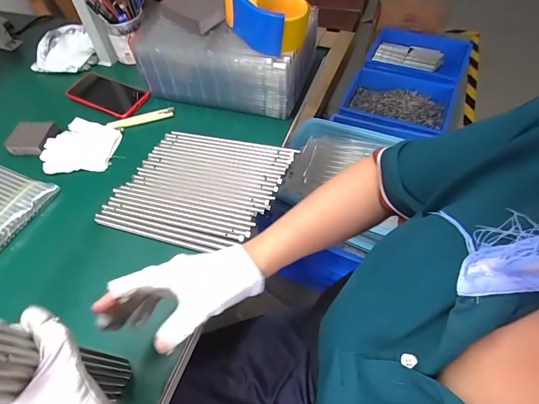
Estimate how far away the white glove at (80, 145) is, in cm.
58.4
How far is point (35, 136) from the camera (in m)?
0.586
